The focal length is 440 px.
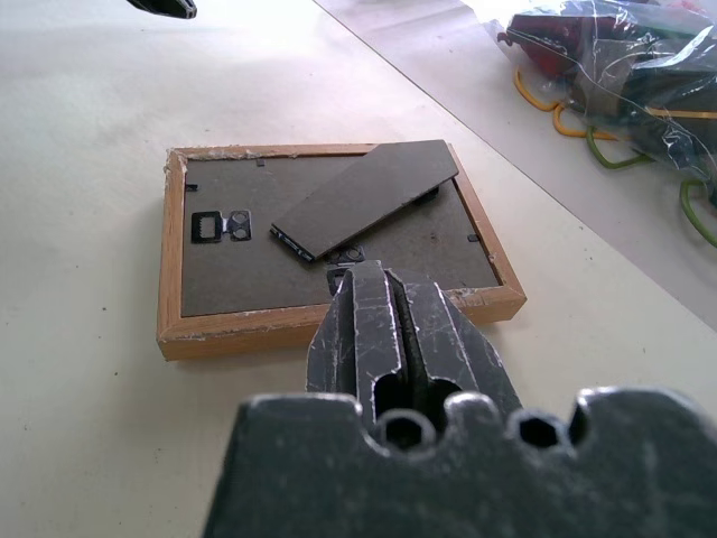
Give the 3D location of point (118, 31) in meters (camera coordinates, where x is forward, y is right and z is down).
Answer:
(0.356, -0.191, -0.193)

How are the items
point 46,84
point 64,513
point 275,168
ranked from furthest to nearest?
point 46,84 → point 275,168 → point 64,513

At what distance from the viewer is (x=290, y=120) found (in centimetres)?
32.1

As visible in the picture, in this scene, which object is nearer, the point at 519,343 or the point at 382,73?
the point at 519,343

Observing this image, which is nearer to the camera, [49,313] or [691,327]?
[49,313]

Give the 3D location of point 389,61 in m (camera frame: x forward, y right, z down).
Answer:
(0.404, 0.033, -0.190)

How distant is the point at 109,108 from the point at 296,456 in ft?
1.028

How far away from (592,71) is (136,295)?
36.5 cm

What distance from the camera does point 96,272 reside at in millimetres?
214

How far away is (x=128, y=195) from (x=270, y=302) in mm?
123

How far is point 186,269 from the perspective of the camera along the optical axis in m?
0.192

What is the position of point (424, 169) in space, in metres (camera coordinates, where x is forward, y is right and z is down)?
(0.256, 0.041, -0.057)

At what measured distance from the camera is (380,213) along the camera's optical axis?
23.3 cm

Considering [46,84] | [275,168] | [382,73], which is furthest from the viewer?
[382,73]

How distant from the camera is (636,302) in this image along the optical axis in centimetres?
26.3

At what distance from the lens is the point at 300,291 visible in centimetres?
19.4

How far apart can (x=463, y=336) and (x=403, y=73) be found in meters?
0.371

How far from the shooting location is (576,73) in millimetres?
361

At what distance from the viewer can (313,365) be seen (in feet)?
0.227

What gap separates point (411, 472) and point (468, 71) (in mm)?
427

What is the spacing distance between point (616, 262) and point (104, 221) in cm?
30.7

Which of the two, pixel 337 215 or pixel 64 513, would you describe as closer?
pixel 64 513

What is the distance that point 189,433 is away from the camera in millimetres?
175
